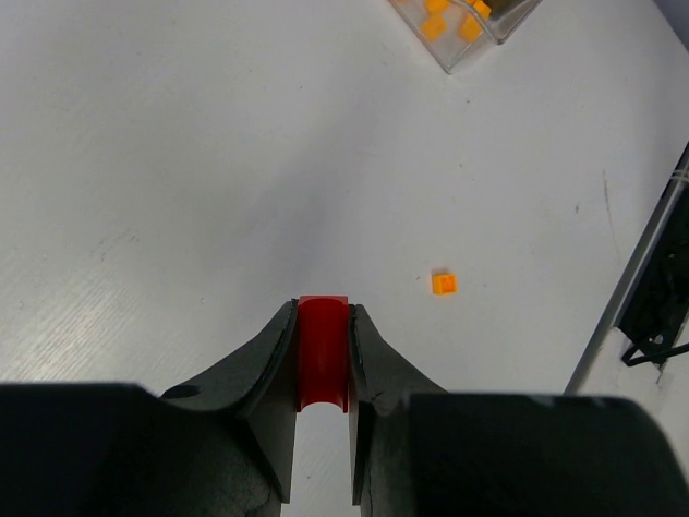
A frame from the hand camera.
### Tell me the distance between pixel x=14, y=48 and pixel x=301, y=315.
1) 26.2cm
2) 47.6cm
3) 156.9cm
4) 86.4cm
1

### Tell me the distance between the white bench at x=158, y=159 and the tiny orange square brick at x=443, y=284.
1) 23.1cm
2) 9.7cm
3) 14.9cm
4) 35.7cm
1

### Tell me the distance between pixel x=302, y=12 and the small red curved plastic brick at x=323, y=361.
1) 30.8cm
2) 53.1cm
1

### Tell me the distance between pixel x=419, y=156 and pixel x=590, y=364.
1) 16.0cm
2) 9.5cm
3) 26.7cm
3

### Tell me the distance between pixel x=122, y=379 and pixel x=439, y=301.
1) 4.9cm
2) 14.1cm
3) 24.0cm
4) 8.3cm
3

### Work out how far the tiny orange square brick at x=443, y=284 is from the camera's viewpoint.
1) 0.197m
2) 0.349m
2

